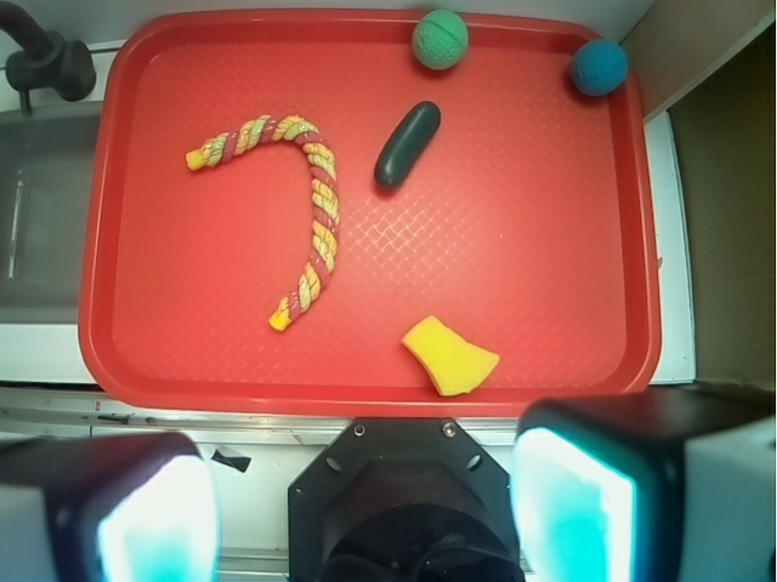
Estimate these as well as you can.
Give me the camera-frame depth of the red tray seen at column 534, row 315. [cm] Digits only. 28.7
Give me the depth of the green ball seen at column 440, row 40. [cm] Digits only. 27.9
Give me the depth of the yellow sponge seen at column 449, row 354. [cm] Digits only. 25.5
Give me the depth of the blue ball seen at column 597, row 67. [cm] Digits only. 28.1
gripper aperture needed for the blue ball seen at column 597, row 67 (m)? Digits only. 0.041
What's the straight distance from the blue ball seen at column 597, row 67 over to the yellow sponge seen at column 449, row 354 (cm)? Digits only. 24.0
